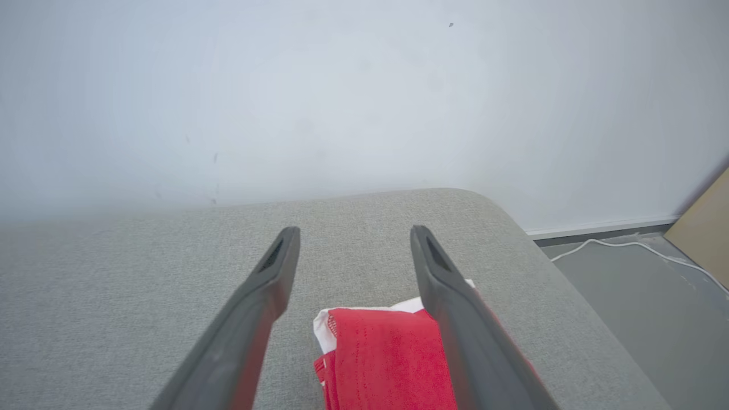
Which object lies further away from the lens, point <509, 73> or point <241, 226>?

Point <509, 73>

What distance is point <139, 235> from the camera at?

Roughly 31.1 cm

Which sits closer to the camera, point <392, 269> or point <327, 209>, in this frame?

Point <392, 269>

